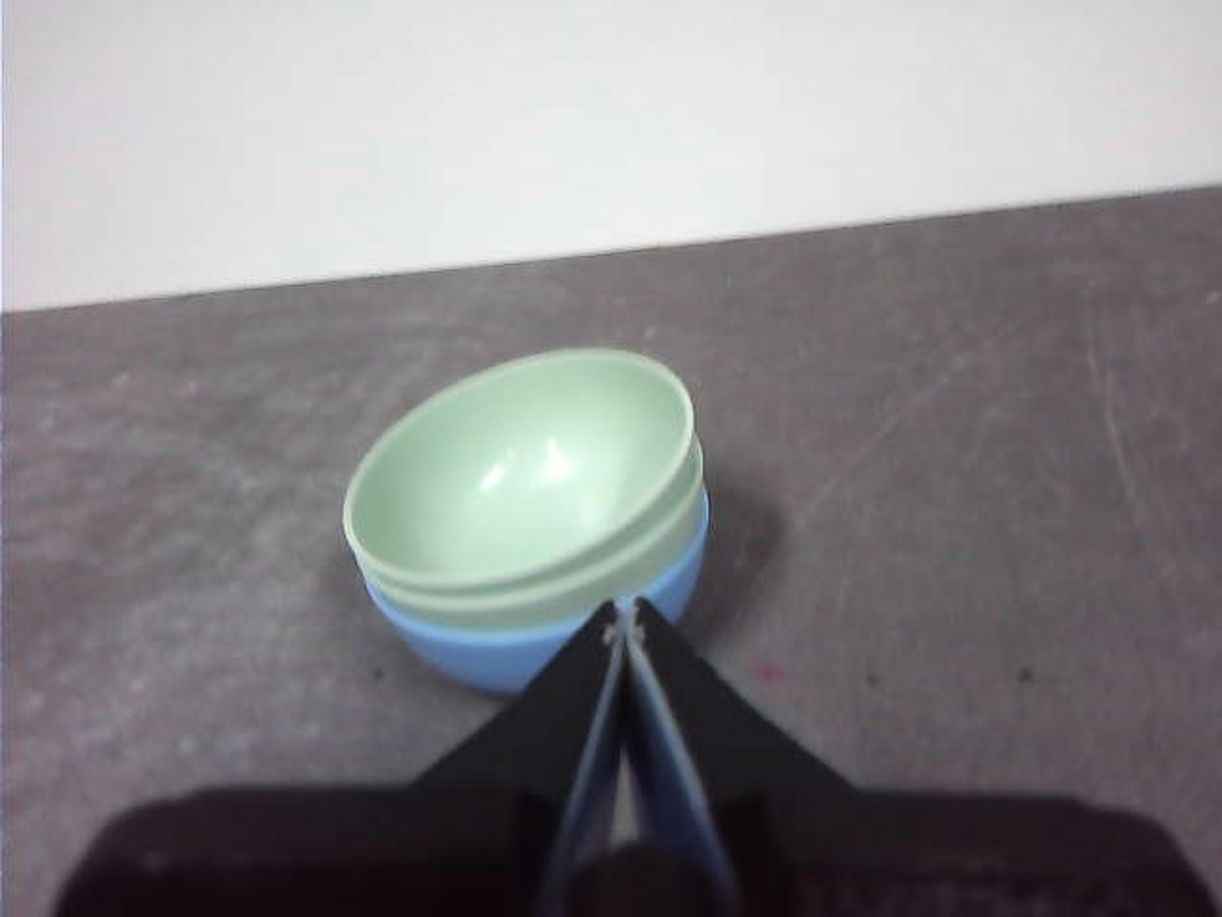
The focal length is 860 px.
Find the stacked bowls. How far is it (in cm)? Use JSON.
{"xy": [526, 518], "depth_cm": 39.3}
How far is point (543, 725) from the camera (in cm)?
9.1
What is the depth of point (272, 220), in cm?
79.3
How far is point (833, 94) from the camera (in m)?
0.683
